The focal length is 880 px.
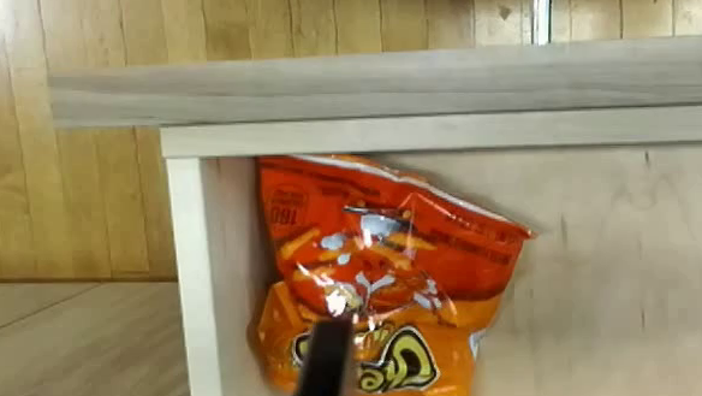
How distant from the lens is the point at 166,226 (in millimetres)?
1238

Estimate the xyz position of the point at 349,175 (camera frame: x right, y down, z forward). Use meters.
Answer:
(0.000, -0.009, 0.364)

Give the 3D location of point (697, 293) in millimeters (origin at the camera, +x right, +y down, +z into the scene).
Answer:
(147, 40, 361)

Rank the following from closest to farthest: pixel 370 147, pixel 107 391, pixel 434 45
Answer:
pixel 370 147, pixel 107 391, pixel 434 45

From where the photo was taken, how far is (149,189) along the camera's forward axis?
1234mm

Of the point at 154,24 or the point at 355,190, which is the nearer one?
the point at 355,190

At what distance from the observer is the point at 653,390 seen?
37.3cm

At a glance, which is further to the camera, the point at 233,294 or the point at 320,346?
the point at 233,294

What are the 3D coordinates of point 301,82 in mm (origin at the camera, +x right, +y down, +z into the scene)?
(-16, -37, 292)

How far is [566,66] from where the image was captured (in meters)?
0.269

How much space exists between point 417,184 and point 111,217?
3.151ft

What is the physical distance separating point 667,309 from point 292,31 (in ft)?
2.816

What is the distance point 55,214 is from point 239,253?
3.225 feet

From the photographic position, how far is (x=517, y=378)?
1.275ft

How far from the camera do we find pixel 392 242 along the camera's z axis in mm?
363

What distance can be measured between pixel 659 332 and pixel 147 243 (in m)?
0.968

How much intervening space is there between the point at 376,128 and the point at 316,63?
31 millimetres

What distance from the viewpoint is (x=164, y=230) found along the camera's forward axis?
1.238 metres

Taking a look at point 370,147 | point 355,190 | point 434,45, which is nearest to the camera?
point 370,147

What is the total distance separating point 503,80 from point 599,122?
0.036 metres

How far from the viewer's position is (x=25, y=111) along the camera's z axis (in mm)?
1272

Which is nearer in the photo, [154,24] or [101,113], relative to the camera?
[101,113]

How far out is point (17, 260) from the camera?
1.318m
